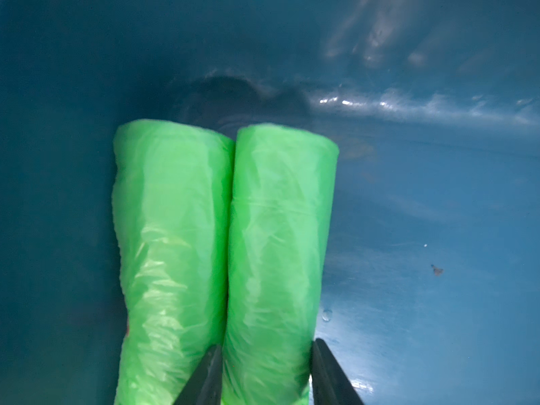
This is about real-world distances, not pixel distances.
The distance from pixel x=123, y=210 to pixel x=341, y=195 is 0.097 m.
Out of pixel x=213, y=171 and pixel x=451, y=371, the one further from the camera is pixel x=451, y=371.
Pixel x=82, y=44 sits 0.065 m from the camera.
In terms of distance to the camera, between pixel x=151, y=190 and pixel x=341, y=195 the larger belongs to pixel x=341, y=195.
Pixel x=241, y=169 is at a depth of 0.080 m.
